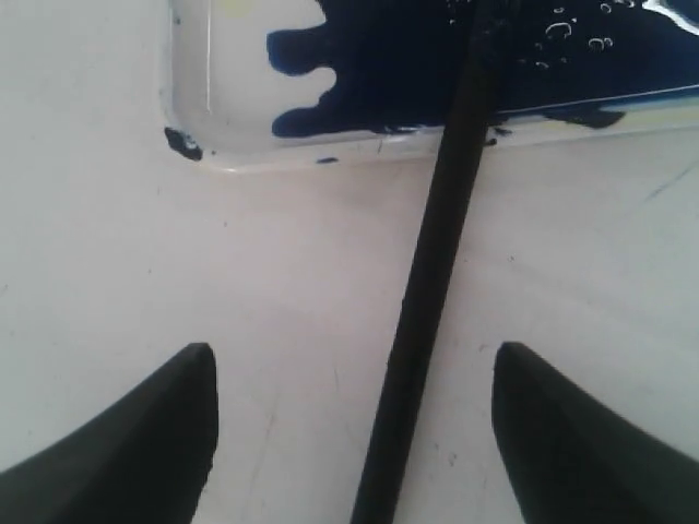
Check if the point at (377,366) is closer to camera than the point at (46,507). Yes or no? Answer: No
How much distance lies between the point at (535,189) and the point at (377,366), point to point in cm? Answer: 8.1 cm
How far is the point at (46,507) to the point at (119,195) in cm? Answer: 14.4 cm
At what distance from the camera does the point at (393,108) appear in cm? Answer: 19.1 cm
